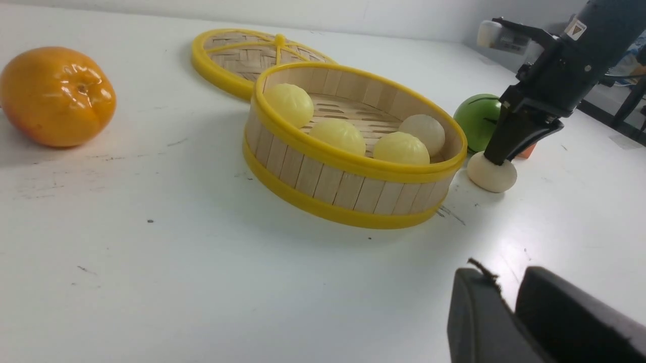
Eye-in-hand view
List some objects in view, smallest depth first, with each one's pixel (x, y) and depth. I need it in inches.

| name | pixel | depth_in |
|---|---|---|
| orange pumpkin | [57, 97] | 13.5 |
| bamboo steamer basket | [319, 179] | 15.2 |
| bamboo steamer lid | [232, 60] | 22.7 |

